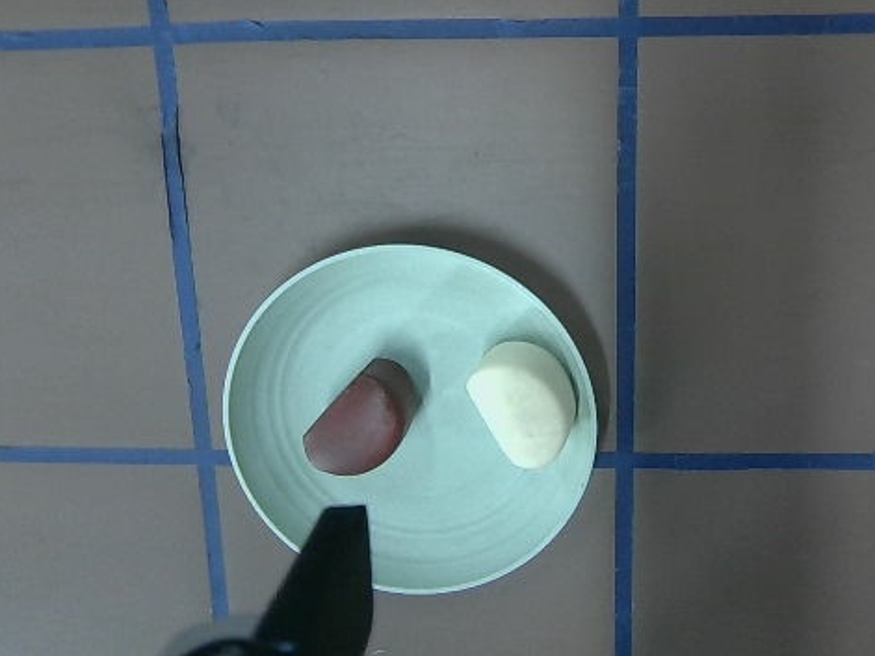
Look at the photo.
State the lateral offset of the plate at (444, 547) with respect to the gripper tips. 3.1 inches to the left, roughly.
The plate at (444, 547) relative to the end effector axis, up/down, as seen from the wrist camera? 6.5 inches down in the wrist view.
